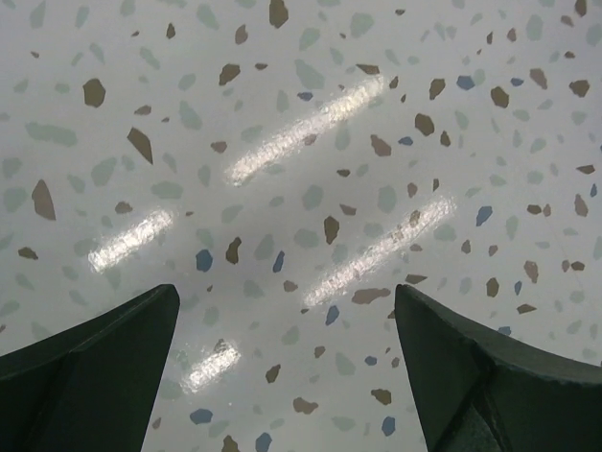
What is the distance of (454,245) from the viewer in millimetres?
299

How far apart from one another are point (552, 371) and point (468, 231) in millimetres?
254

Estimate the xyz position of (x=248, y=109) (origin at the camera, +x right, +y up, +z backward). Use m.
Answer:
(-0.037, 0.083, -0.269)

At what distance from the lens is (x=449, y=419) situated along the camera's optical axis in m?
0.09

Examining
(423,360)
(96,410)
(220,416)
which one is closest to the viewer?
(96,410)

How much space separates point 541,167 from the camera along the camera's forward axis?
1.017 feet

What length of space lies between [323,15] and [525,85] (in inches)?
6.95

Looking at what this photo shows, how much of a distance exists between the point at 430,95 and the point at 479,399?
0.26 metres

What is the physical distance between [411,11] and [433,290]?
218mm

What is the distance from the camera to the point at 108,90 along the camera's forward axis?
253 mm

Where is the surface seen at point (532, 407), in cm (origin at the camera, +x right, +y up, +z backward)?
(3.8, -3.0, -6.0)

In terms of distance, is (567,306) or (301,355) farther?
(567,306)

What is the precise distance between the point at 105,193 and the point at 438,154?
0.813ft

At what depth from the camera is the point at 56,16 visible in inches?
9.68

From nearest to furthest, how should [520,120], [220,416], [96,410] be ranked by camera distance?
1. [96,410]
2. [220,416]
3. [520,120]

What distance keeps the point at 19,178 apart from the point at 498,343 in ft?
0.94

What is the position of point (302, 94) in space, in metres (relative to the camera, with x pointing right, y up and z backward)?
(0.001, 0.097, -0.275)

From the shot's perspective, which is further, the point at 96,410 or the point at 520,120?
the point at 520,120

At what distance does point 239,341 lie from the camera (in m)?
0.27

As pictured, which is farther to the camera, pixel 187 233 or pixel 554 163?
pixel 554 163

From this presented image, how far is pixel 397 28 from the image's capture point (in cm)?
28.5

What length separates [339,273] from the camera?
0.28 metres

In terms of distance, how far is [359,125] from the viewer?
28.3cm
